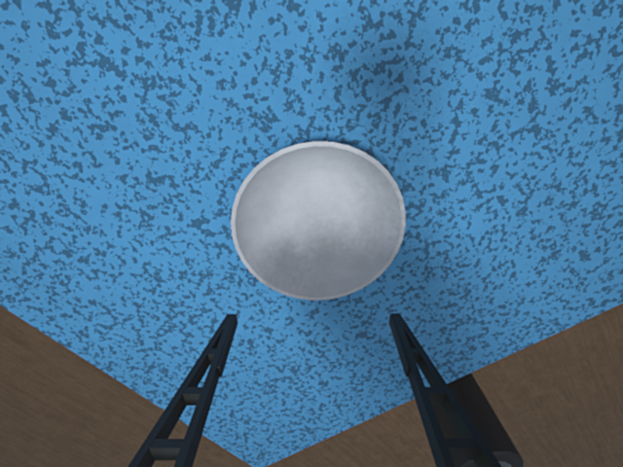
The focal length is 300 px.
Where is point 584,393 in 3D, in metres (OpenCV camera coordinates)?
(1.212, 0.711, 1.327)

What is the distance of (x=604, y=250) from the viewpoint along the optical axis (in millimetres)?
278

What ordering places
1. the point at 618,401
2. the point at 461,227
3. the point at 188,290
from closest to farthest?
the point at 461,227 → the point at 188,290 → the point at 618,401

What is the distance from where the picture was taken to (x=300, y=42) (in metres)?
0.197

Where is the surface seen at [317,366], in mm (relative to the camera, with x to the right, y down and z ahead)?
(7, 148, 333)

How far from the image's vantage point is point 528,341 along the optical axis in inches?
12.85

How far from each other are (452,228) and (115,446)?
1.816 m

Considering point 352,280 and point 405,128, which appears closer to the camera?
point 405,128

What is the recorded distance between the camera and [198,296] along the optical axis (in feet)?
0.936

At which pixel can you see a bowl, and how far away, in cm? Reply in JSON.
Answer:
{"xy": [317, 220], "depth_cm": 25.0}

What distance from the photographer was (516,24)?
197 mm

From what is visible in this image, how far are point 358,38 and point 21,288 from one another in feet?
1.167

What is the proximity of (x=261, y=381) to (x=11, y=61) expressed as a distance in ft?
1.138

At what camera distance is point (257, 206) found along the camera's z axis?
232 mm

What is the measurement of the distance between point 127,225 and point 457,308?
31.8 centimetres

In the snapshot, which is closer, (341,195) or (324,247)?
(341,195)

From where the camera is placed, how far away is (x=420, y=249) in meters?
0.270

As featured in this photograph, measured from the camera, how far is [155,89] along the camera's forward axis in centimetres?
20.7
